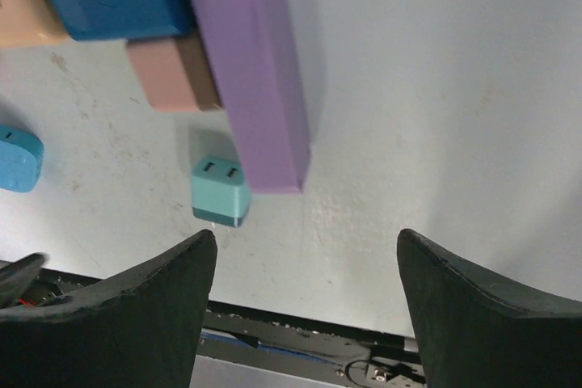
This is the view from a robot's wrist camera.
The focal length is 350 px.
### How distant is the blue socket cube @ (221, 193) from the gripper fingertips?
12.2 cm

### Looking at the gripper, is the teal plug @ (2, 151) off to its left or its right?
left

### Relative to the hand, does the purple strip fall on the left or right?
left

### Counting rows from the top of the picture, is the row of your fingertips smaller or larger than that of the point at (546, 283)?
smaller

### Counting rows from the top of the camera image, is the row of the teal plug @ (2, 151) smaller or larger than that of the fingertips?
smaller

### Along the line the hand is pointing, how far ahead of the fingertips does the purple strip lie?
7.2 cm

